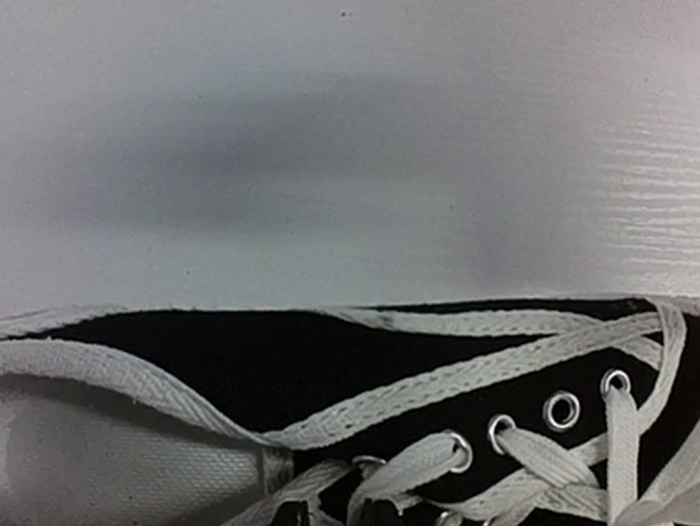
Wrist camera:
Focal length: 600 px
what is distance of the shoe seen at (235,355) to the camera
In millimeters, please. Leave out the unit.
106

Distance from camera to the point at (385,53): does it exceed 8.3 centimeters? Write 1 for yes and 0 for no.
1

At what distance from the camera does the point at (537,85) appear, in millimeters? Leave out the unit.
196

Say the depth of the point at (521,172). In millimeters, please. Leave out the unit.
187

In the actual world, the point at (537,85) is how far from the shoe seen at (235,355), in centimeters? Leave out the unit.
14.7

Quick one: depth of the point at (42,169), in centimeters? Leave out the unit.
18.6

